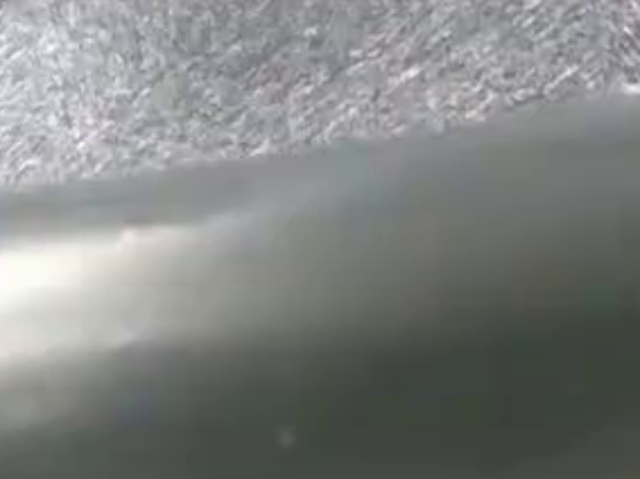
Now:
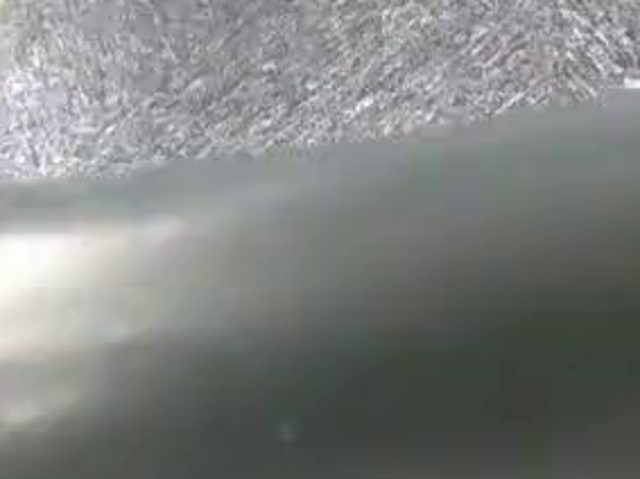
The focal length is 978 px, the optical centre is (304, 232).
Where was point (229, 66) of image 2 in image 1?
[269, 31]
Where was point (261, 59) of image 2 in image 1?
[302, 25]
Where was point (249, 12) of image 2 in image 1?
out of view
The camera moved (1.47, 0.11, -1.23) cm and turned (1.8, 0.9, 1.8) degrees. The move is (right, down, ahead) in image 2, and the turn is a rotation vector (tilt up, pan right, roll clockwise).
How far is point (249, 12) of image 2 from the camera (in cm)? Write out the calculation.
Same point in image 1: out of view, so can't triangulate
Depth ≈ 65.2 cm
